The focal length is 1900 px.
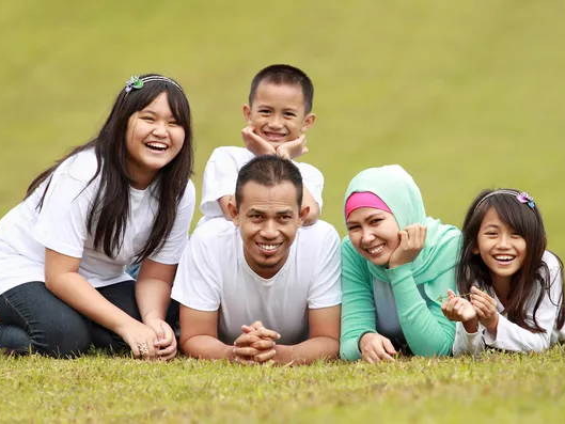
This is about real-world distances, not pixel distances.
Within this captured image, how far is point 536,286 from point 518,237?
0.33 m

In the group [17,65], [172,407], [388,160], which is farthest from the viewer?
[17,65]

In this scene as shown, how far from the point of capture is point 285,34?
53136mm

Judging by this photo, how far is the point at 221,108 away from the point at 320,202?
117 feet

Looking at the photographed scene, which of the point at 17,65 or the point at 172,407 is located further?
the point at 17,65

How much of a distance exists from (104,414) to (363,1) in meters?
47.4

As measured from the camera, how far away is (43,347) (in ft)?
40.8

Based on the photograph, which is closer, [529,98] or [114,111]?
[114,111]

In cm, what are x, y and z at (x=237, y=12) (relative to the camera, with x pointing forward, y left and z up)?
(5530, 131, 582)

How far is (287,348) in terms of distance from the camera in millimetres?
11866

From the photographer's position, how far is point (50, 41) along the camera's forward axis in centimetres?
5357

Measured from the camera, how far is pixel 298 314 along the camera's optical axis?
1252cm

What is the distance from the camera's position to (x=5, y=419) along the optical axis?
891 centimetres

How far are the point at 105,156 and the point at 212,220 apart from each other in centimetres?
85

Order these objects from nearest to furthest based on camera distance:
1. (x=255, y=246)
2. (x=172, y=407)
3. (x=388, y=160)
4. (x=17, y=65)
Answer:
(x=172, y=407) < (x=255, y=246) < (x=388, y=160) < (x=17, y=65)

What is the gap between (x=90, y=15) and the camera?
5515 centimetres

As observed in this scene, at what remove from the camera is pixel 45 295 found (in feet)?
41.5

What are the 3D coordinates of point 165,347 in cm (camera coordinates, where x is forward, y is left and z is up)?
(1218, 75, -87)

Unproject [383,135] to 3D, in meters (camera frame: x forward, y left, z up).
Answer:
(45.54, -2.43, 1.84)

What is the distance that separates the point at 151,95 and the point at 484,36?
1543 inches

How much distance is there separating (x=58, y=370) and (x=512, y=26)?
4190 centimetres

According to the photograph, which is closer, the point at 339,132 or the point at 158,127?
the point at 158,127

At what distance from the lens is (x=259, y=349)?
11.5m
